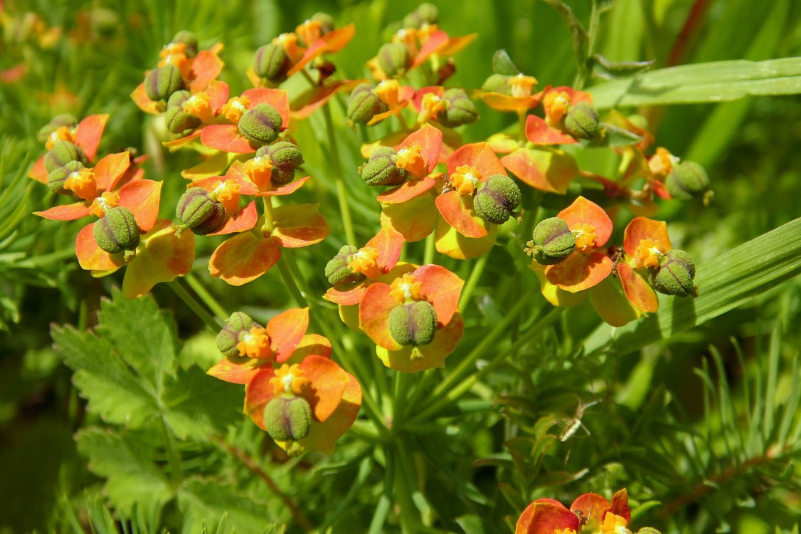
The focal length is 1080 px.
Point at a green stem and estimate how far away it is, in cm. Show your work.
Position in the image: (338, 176)
Endpoints: (326, 103), (353, 245)
Size in the image = √((353 - 326)² + (245 - 103)²) = 145 px
True size ≈ 1.1 cm
Distance = focal length · true size / size in the image = 1080 · 1.1 / 145 = 8.2 cm
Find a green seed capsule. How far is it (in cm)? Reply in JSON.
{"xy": [413, 323], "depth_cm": 6.8}
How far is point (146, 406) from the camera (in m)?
0.09
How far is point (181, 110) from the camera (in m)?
0.08
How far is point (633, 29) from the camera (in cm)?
11.5
